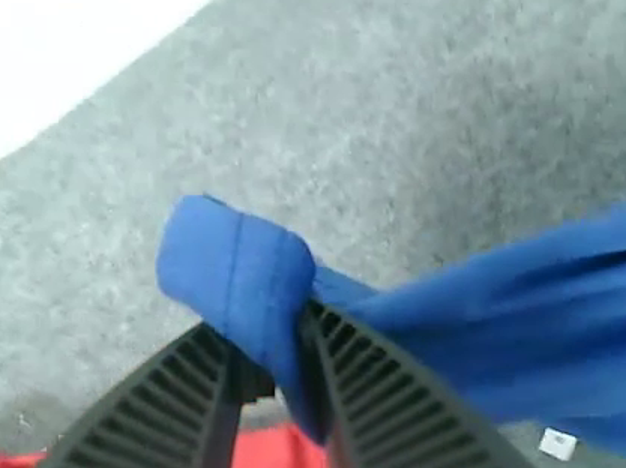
Q1. Does the surface at [532, 26] lie beyond 900mm of the camera?
A. Yes
B. No
A1. B.

Q2. Tell me the distance between the camera and the surface at [305, 39].
A. 443mm
B. 649mm
A2. A.

Q3. What's the distance between the surface at [228, 21] and the surface at [331, 108]?
A. 216mm
B. 110mm
A3. B.

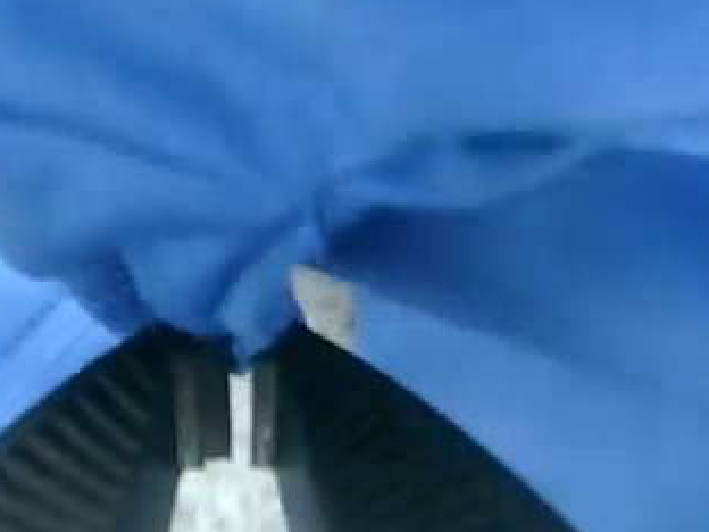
Q4. Does the surface at [153, 212] lie beyond 60mm of the camera?
A. Yes
B. No
A4. A.

Q5. Tell me the distance between the camera and the surface at [342, 314].
A. 154mm
B. 108mm
A5. A.

Q6. What's the distance between the surface at [655, 492] and the surface at [89, 528]?
A. 51mm
B. 95mm
A6. B.

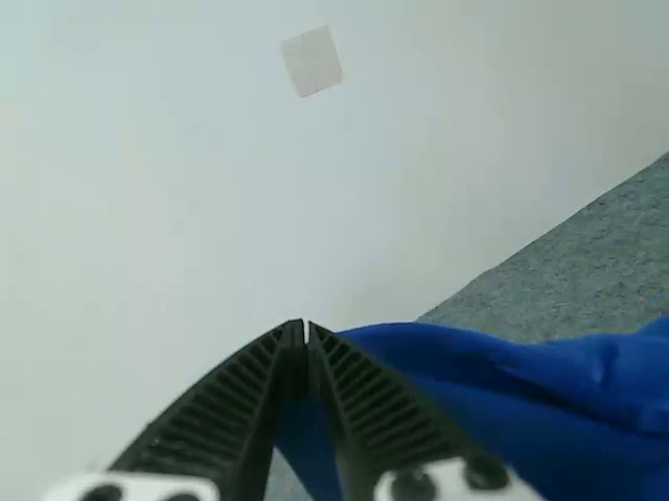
Q7. Does the surface at [397, 112] lie beyond 300mm of the camera?
A. No
B. Yes
A7. B.

Q8. Tell me the distance between the camera and the surface at [282, 80].
A. 1750mm
B. 776mm
C. 517mm
D. 1166mm
A8. C.

Q9. What's the distance between the surface at [282, 80] and the surface at [237, 301]?
A. 259mm
B. 1028mm
C. 516mm
A9. A.

